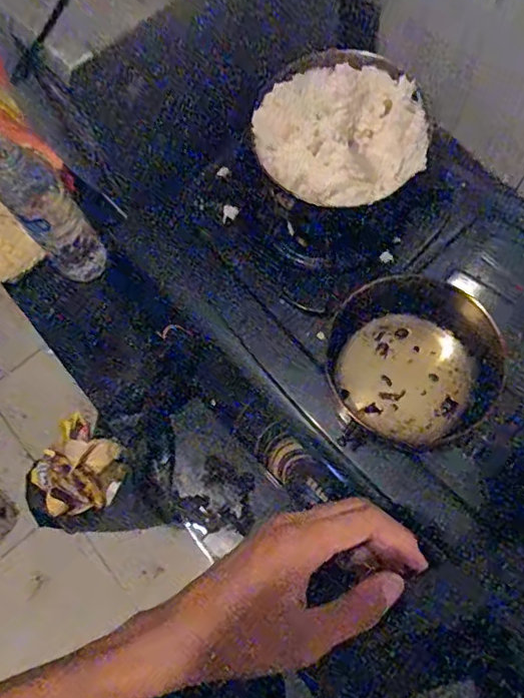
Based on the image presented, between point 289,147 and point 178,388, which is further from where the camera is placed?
point 178,388

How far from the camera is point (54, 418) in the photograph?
1.328 m

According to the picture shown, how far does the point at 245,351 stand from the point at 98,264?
22.9 centimetres

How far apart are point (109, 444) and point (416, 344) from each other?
0.440 meters

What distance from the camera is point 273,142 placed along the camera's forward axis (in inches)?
19.61

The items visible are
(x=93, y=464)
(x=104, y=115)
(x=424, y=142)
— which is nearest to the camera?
(x=424, y=142)

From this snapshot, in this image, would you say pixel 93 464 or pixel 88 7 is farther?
pixel 93 464

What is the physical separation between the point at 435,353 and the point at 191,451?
0.289 metres

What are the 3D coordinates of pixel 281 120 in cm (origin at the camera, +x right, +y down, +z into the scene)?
(1.7, -20.3, 49.8)

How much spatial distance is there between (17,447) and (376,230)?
1.096 metres

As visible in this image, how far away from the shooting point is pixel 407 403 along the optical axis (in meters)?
0.504

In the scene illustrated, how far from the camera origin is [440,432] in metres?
0.499

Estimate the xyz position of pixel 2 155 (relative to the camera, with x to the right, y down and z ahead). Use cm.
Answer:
(-25.0, -18.6, 54.4)

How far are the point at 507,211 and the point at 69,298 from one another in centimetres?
53.3

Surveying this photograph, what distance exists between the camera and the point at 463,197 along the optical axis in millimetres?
570

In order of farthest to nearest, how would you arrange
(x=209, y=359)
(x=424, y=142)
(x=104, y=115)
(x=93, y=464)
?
1. (x=93, y=464)
2. (x=209, y=359)
3. (x=104, y=115)
4. (x=424, y=142)

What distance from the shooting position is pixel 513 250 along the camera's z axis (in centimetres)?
55.5

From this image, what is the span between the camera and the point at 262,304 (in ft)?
1.967

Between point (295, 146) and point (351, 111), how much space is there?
57mm

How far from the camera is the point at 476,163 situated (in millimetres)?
580

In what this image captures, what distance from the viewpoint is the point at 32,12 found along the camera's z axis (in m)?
0.498

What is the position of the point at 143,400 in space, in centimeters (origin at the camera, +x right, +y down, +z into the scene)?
(-13.4, 5.8, 63.5)

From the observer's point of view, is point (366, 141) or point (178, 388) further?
point (178, 388)
